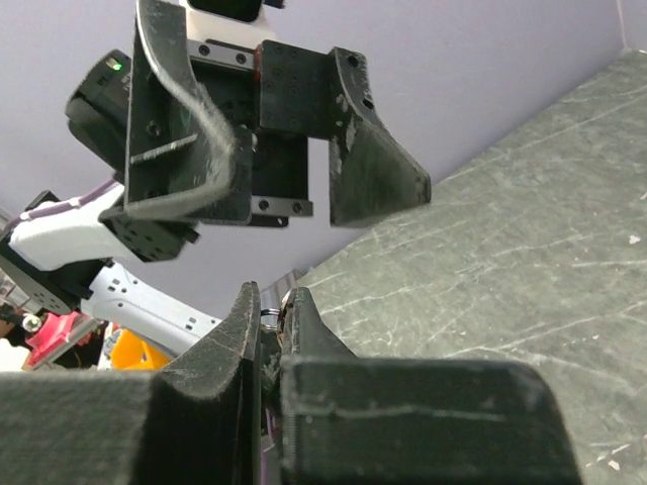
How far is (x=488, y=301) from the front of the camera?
0.581 m

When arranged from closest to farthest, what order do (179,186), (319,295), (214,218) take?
(179,186)
(214,218)
(319,295)

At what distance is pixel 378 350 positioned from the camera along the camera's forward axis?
0.632 metres

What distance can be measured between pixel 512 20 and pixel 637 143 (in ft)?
0.904

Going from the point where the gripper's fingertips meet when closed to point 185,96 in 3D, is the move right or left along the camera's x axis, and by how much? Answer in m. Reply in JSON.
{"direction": "left", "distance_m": 0.039}

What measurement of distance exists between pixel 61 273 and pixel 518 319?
0.537 m

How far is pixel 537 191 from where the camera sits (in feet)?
2.175

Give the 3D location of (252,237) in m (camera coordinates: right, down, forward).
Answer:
(-0.136, -0.009, 0.829)

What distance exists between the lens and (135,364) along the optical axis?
91.0 cm

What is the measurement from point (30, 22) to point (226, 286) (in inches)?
21.13

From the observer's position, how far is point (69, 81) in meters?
0.621

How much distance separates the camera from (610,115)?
2.237 ft

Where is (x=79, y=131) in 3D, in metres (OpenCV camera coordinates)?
(-0.165, -0.075, 0.285)

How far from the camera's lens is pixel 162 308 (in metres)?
0.529

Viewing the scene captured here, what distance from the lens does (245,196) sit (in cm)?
22.0

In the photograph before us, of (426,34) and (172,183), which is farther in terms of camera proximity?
(426,34)

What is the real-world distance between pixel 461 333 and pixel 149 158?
1.598ft

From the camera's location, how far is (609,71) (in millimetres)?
751

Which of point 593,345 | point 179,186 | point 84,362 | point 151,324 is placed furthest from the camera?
point 84,362

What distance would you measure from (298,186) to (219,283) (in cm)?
66.3

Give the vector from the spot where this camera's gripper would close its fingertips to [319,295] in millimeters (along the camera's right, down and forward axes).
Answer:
(6, 78, 645)

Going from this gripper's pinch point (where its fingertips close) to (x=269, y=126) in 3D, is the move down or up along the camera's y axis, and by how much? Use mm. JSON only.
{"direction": "up", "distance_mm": 78}

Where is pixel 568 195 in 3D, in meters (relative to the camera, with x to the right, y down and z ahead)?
(0.339, -0.065, 0.624)

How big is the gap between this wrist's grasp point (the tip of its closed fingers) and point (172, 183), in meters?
0.078

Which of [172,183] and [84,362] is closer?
[172,183]

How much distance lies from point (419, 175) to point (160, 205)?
10.3 centimetres
